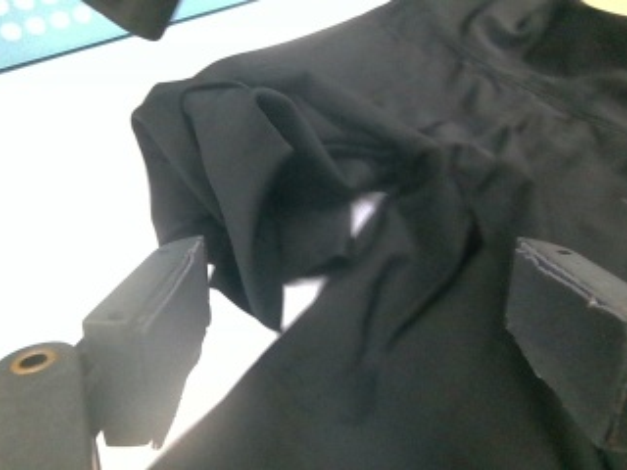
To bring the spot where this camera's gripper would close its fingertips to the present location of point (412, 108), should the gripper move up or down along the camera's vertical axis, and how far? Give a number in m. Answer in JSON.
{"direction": "up", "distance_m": 0.084}

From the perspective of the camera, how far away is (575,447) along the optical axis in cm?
13.6

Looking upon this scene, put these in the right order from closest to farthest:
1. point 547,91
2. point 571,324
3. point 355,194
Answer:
point 571,324 < point 355,194 < point 547,91

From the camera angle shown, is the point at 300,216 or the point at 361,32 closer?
the point at 300,216

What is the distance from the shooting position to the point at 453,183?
180 mm

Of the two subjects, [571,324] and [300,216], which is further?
[300,216]

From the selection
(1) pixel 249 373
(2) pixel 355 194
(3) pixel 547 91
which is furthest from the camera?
(3) pixel 547 91

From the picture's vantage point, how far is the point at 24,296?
18.1 centimetres

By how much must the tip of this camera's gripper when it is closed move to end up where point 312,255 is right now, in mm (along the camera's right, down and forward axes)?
(-11, 2, 67)

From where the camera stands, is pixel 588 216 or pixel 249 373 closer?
pixel 249 373

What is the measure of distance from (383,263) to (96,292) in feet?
0.40

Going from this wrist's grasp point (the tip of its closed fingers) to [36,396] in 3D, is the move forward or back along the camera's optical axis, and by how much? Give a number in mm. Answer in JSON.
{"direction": "back", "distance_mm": 55}

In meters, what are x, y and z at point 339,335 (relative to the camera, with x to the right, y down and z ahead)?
(0.010, 0.039, 0.164)

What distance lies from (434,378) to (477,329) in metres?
0.03

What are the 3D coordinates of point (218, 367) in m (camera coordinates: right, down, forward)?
(-0.036, 0.050, 0.160)

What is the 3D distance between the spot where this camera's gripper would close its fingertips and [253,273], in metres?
0.06

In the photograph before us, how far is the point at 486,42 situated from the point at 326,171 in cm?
20.3

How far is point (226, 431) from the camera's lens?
0.14m

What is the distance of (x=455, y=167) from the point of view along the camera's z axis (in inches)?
7.20

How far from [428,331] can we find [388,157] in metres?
0.08

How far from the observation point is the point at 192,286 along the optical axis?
8.8 centimetres

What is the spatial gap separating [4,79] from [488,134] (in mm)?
312

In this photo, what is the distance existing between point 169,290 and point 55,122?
0.23 metres

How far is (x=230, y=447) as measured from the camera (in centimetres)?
14.3

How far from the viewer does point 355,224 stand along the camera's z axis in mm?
192

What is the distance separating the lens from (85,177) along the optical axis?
8.91 inches

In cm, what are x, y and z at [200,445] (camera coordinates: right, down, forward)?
(-3.8, 7.1, 14.3)
